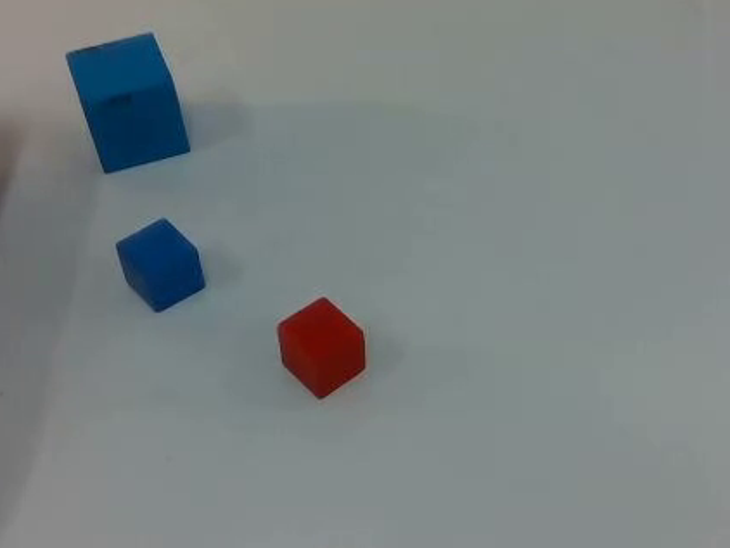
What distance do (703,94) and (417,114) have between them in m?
0.169

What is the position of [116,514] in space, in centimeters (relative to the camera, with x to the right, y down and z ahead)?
(-10.6, 10.3, 45.0)

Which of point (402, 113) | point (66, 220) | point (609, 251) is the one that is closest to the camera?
point (609, 251)

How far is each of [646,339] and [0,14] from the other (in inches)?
19.05

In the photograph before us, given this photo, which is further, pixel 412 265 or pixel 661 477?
pixel 412 265

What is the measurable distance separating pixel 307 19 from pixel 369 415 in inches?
12.81

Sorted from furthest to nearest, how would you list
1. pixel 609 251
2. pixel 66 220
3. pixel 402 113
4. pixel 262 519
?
pixel 402 113, pixel 66 220, pixel 609 251, pixel 262 519

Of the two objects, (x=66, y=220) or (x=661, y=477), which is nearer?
(x=661, y=477)

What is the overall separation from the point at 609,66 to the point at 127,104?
0.287 metres

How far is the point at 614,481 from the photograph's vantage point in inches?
17.49

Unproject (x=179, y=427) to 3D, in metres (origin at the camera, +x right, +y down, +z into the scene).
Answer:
(-0.084, 0.070, 0.480)

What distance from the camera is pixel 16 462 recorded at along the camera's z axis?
1.554 feet

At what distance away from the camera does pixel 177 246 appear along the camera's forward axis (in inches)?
20.59

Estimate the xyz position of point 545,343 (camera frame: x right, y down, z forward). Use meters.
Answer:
(0.087, 0.033, 0.500)

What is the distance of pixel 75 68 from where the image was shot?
1.951 feet

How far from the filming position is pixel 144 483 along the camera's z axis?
46.1 centimetres

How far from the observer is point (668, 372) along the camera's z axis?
483 mm

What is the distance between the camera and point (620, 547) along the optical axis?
42.2cm

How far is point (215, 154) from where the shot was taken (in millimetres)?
615

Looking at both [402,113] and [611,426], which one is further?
[402,113]

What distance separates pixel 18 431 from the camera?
48.6cm

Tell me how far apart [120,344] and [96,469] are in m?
0.072

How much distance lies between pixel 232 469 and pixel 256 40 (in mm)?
328
